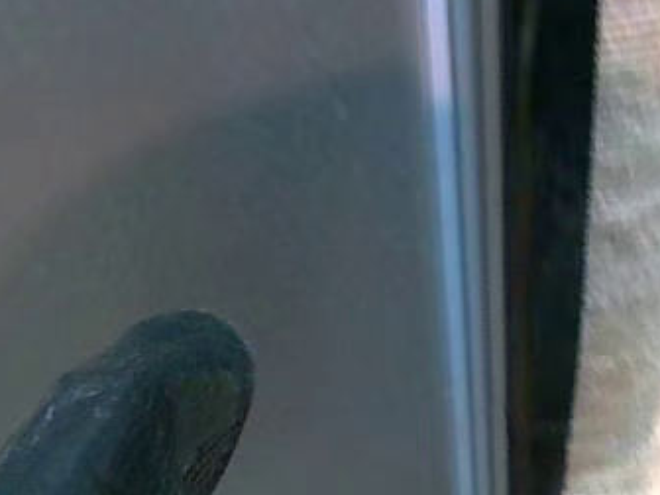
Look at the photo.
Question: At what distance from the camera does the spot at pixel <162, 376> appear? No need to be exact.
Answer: Around 8 cm.

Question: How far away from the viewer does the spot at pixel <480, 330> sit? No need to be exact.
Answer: Around 14 cm.

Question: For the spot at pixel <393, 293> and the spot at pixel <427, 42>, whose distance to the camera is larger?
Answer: The spot at pixel <393, 293>.

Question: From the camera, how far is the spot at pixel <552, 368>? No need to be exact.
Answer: Around 13 cm.

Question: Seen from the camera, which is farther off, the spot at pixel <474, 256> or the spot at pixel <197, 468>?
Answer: The spot at pixel <474, 256>.

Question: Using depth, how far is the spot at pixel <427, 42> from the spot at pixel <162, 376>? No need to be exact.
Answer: Around 6 cm.

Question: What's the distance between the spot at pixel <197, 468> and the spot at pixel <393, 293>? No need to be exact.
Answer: Around 6 cm.

